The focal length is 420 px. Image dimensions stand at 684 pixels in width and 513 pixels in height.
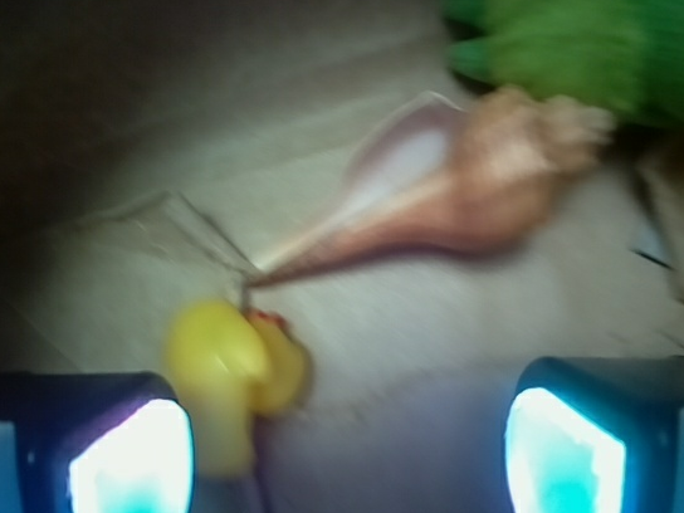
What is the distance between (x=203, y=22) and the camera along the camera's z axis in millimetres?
98

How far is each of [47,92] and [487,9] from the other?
10.5cm

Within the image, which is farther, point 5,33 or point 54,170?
point 54,170

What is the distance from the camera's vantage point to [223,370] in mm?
79

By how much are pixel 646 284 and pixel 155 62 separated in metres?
0.129

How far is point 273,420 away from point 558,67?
9.8cm

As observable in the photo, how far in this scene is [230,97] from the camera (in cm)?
11.0

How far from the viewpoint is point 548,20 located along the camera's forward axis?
7.8cm

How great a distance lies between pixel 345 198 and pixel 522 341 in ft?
0.171

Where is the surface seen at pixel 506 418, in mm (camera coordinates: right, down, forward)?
(36, 35, 90)

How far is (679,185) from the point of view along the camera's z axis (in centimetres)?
9.0

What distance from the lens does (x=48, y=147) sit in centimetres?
10.5

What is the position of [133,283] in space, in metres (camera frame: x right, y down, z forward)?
(-0.056, 0.007, 0.109)

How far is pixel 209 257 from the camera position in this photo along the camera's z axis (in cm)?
10.7

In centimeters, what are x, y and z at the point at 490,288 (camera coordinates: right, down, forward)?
(3.5, 0.7, 9.7)

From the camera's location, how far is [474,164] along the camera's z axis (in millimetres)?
81

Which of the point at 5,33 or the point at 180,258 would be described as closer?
the point at 5,33

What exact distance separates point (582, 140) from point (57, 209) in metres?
0.135

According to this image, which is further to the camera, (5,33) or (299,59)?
(299,59)

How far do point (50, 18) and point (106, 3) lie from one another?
0.040 feet

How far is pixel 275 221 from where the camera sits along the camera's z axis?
10.6 cm
